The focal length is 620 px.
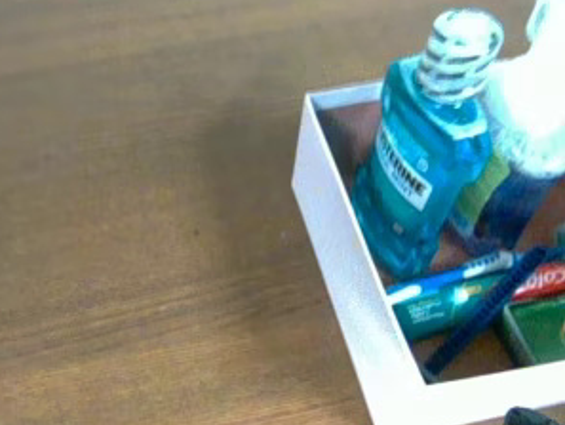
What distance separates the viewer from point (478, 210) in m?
0.403

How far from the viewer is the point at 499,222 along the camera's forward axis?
0.407 m

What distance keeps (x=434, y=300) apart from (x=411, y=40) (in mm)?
265

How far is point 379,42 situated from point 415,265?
239 mm

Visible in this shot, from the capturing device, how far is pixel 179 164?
46.8 cm

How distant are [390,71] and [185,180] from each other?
0.583 feet

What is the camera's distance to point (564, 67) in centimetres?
33.9

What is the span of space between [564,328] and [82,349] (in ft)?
0.943

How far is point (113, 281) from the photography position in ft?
1.334

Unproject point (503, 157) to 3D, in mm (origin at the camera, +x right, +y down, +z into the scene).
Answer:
(122, -31, 365)

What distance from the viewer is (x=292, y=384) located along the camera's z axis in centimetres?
37.6

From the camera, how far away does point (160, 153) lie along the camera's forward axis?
1.553 ft

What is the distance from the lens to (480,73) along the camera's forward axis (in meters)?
0.301

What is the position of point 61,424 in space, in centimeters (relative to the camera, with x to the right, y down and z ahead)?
(-13.1, 12.5, 34.9)

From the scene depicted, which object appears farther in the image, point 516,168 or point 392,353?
point 516,168

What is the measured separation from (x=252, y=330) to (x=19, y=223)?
0.185m

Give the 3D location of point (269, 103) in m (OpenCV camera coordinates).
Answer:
(-0.013, -0.089, 0.512)

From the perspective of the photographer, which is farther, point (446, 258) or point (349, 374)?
point (446, 258)

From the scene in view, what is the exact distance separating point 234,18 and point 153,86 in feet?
0.374

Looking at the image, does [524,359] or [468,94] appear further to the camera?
[524,359]

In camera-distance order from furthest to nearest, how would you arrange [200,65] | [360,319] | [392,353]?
[200,65]
[360,319]
[392,353]

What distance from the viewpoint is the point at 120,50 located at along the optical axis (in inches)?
21.25

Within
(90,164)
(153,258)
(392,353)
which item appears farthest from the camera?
(90,164)
